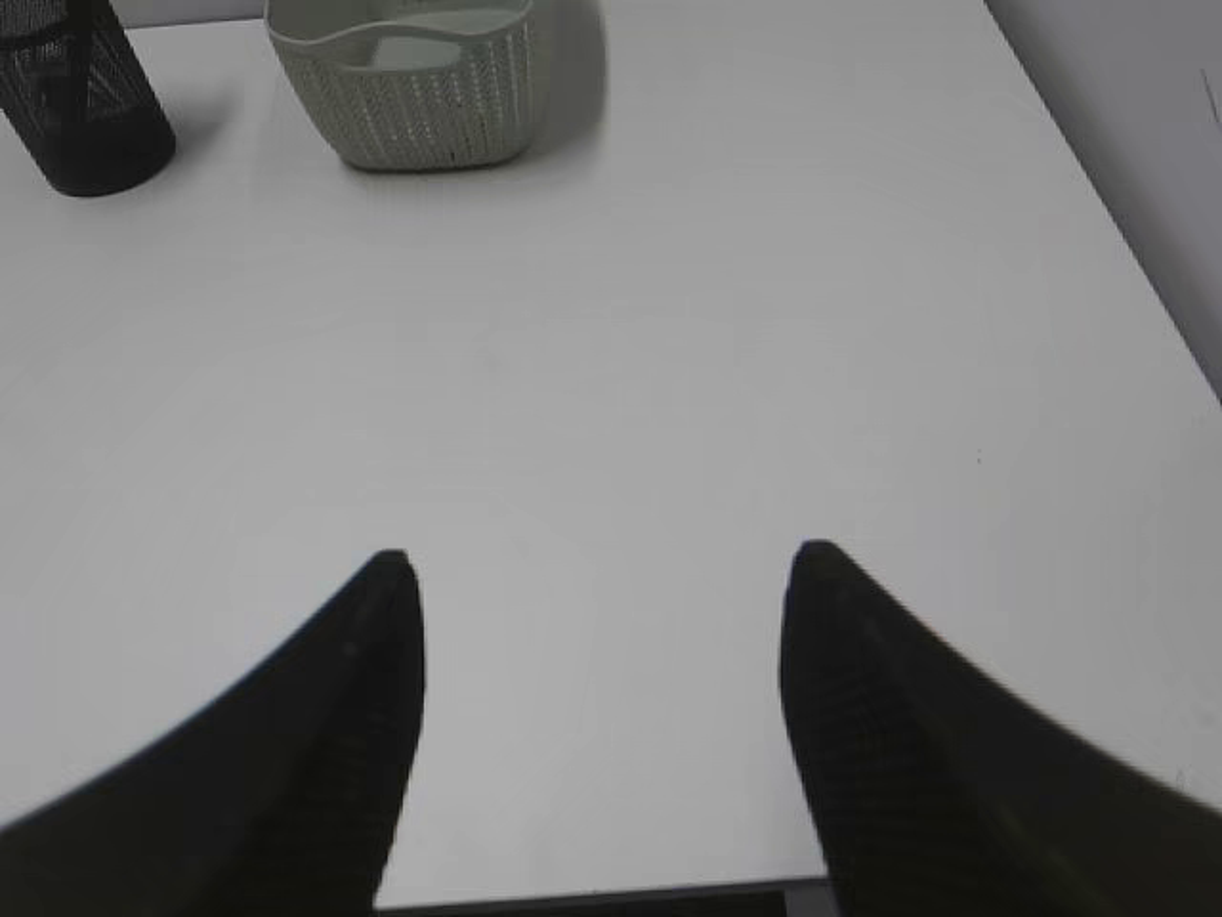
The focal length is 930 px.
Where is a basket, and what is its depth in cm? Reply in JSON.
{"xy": [428, 88], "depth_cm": 48.9}
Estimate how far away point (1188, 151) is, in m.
0.461
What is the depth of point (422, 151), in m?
0.526
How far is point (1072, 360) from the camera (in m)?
0.429
